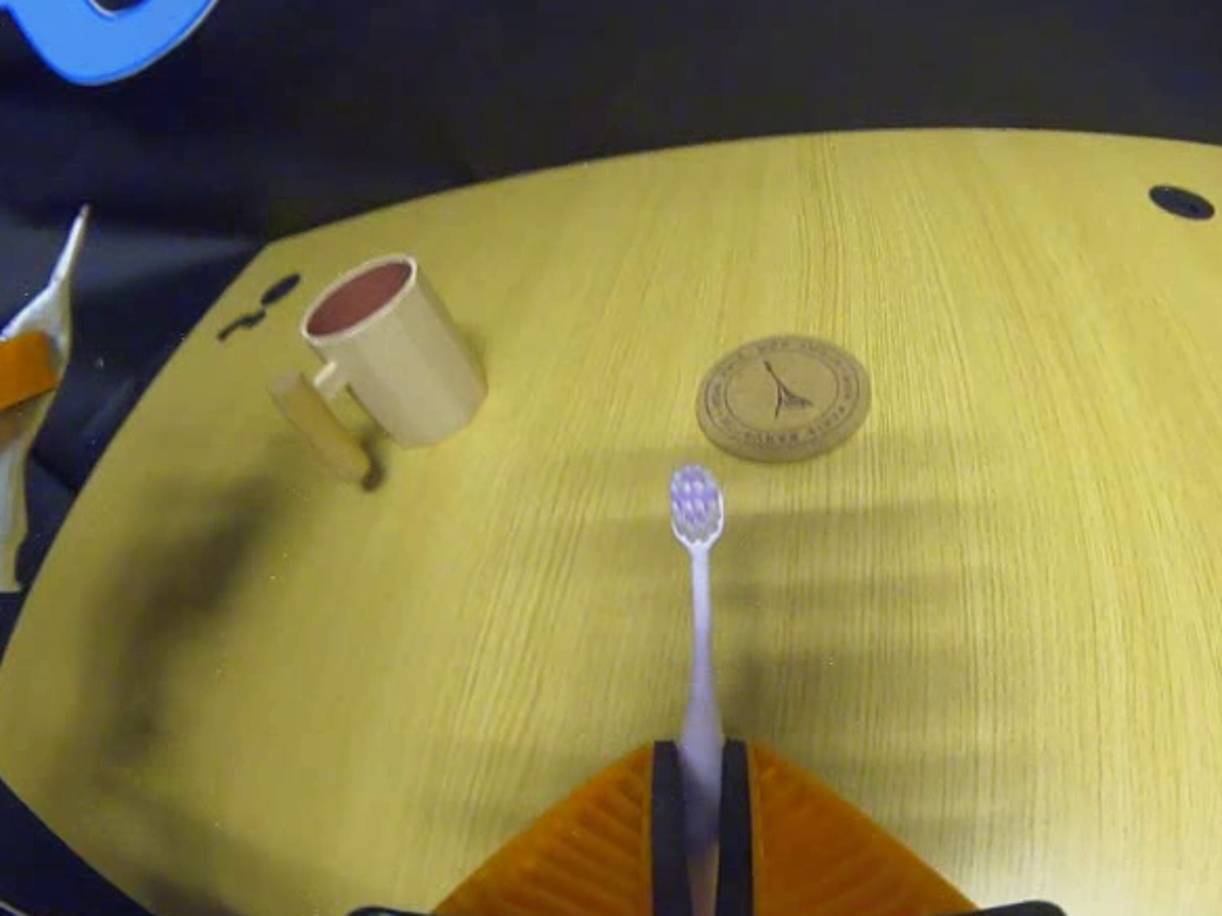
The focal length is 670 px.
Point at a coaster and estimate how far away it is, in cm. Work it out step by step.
Position in the image: (784, 397)
Endpoints: (699, 399), (868, 399)
Span in pixels = 868 - 699 = 169 px
Real span ~ 8.9 cm
Depth = focal length * real span / span in pixels = 670 * 8.9 / 169 = 35.3 cm
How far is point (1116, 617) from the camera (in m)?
0.231
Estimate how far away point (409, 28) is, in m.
0.406
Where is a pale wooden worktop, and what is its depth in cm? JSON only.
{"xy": [1109, 573], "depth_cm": 24.3}
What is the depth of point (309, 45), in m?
0.401
